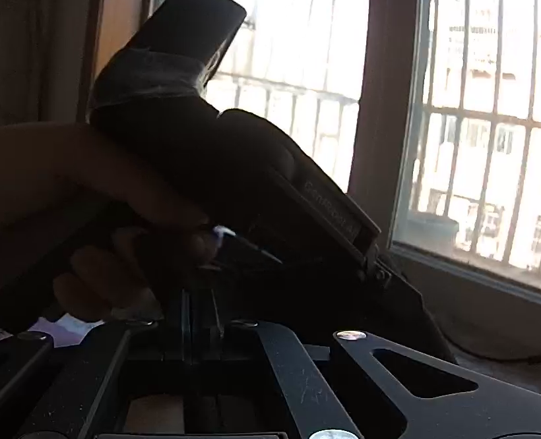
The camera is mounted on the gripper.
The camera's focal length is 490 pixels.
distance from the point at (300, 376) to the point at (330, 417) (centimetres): 1.2
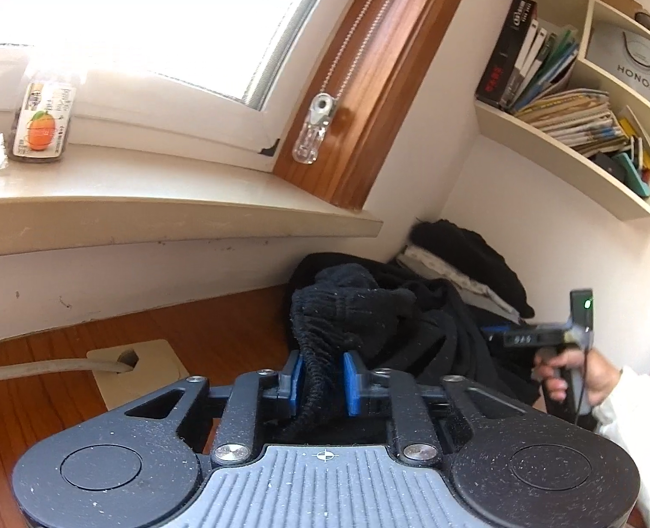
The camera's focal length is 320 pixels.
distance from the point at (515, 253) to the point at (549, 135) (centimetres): 39.2
